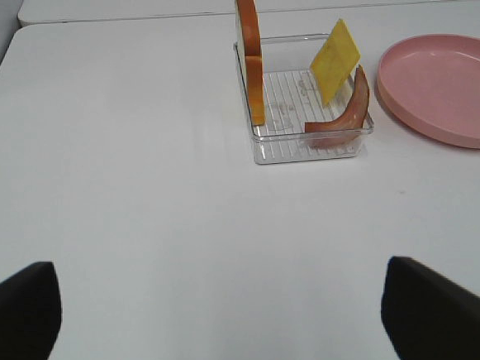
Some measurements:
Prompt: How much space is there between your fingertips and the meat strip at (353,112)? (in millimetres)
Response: Approx. 395 millimeters

